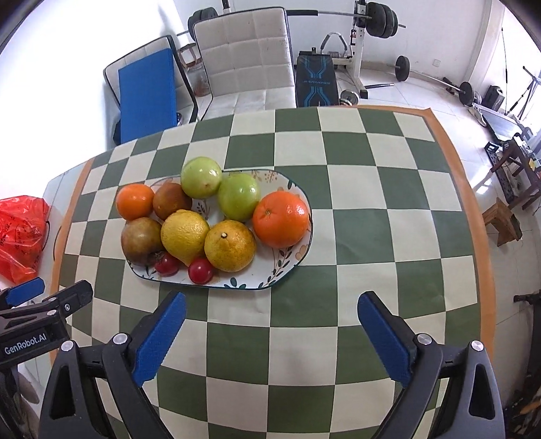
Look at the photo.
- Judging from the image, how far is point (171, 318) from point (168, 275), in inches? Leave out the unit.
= 6.8
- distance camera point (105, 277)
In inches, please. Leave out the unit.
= 11.0
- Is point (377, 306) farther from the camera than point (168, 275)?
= no
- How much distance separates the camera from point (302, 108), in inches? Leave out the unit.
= 14.5
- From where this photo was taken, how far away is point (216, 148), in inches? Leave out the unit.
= 13.8
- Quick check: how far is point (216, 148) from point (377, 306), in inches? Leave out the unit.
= 13.4
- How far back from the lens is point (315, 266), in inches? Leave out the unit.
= 9.9
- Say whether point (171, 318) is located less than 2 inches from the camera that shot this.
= no
